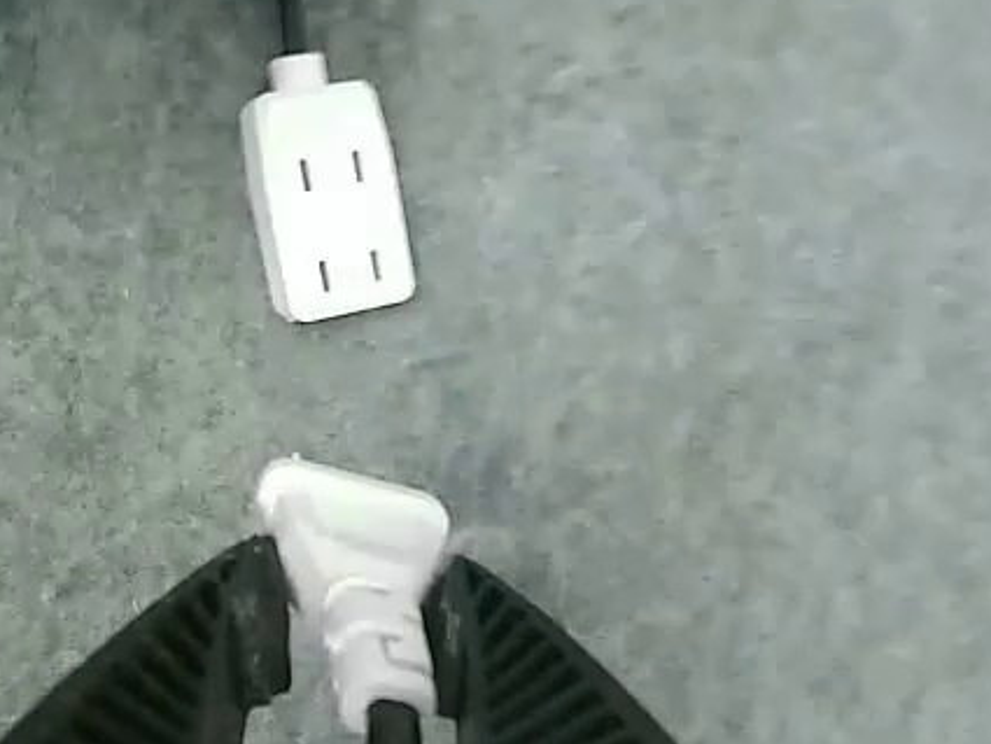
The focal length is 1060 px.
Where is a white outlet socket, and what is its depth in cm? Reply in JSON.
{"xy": [329, 204], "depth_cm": 25.2}
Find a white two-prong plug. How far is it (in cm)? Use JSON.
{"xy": [355, 537], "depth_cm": 13.4}
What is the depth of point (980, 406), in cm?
34.3
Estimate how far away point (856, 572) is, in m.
0.338
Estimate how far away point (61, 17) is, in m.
0.228
